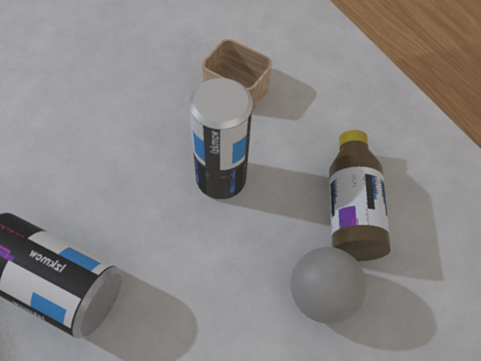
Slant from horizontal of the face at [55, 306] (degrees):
41 deg
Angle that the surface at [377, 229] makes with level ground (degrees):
22 deg
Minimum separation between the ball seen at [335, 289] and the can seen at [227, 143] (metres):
0.098 meters
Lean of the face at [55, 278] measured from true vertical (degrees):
83 deg
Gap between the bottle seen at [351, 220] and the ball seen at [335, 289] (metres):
0.004 meters
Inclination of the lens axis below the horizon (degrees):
61 deg
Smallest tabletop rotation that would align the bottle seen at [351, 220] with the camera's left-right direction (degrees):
87 deg
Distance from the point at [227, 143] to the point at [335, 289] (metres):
0.151 meters
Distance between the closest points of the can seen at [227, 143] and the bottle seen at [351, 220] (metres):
0.084 meters
